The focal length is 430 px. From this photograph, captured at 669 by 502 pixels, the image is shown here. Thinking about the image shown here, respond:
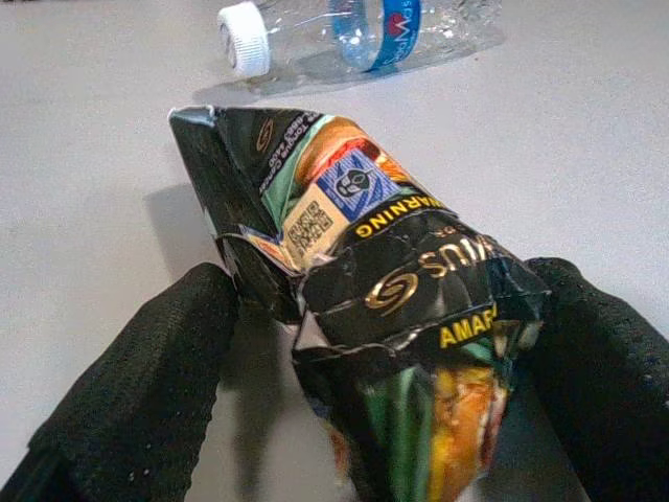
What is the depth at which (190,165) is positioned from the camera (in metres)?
0.113

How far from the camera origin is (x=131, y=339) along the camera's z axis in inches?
2.61

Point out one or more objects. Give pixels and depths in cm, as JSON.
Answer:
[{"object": "crumpled dark snack wrapper", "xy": [397, 303], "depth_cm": 6.9}]

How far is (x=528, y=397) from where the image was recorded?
0.293 ft

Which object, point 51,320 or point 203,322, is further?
point 51,320

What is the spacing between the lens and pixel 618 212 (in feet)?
0.438

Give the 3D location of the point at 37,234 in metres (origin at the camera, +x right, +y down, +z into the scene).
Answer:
(-0.095, -0.005, 0.133)

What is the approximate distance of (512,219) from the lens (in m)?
0.133

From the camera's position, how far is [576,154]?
0.159 meters

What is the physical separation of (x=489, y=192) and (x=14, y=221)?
0.157 m

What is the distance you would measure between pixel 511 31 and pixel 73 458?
27.7cm

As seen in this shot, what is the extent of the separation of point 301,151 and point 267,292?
1.30 inches

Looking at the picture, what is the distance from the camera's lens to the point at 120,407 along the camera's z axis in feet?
0.190

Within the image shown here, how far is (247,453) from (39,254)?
91 mm

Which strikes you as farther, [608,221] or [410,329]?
[608,221]

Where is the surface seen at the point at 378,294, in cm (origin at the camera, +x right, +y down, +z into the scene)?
(0.7, 0.7, 7.1)

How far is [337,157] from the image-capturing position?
0.307 feet
